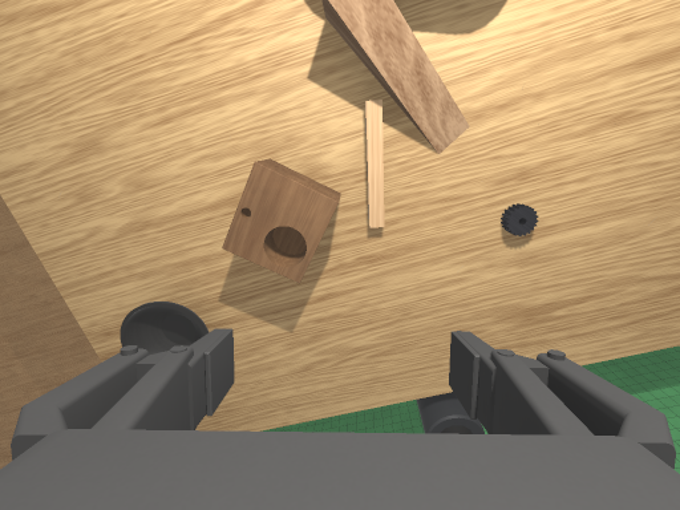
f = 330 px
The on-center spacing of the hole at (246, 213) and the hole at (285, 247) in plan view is 0.06m.
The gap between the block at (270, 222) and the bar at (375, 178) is 0.03m.
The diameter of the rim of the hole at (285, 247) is 0.05m.
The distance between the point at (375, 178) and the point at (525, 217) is 0.19m.
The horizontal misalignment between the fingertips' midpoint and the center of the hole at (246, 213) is 0.11m.
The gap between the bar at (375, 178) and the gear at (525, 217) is 0.15m.
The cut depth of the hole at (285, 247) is 0.05m.
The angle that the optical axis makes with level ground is 71°.
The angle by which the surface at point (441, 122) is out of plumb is 69°.
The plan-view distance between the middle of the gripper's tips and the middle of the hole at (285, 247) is 0.08m.
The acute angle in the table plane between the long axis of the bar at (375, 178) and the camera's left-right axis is 87°.
